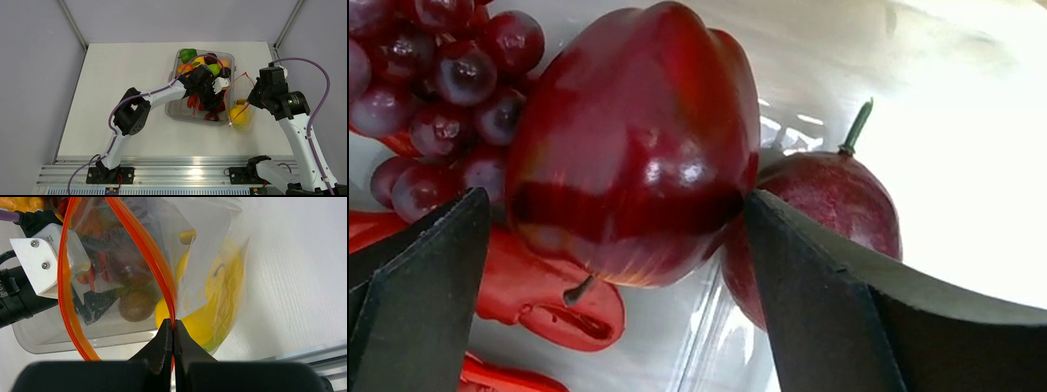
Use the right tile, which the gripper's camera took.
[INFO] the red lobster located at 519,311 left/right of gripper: Left
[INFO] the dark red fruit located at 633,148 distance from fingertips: 1.0 inches
